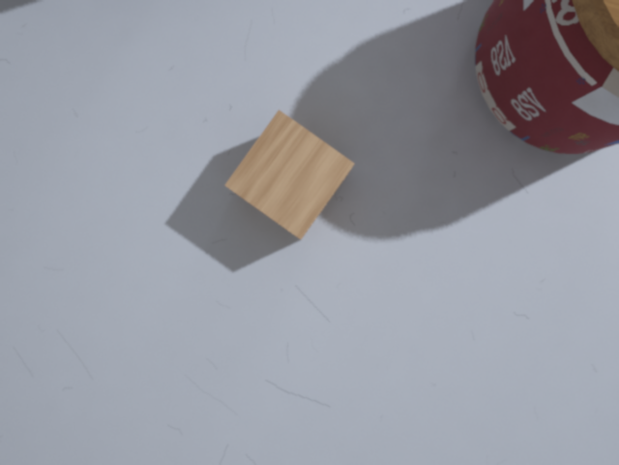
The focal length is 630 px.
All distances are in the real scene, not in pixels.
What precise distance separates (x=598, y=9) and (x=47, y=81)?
0.777 ft

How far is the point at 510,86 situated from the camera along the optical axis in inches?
10.30

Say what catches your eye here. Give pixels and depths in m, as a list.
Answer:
- block [289,174]: 0.261 m

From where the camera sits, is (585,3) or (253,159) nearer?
(585,3)

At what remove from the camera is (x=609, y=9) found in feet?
0.611

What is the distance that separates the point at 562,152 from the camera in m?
0.291

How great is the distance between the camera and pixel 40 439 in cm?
29.6

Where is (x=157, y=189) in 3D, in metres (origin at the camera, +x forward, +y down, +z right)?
(0.298, -0.020, -0.072)

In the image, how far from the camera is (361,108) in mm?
300

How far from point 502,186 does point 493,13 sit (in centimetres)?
7.9

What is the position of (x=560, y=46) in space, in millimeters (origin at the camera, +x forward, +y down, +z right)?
(210, -62, 83)

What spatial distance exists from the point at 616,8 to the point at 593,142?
0.086m

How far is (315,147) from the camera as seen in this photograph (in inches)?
10.28

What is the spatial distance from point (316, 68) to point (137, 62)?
0.278 feet

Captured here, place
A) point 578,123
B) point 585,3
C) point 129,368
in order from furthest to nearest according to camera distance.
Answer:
point 129,368 → point 578,123 → point 585,3

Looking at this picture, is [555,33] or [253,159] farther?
[253,159]

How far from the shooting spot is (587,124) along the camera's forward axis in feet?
0.786

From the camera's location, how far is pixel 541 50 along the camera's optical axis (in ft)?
0.733
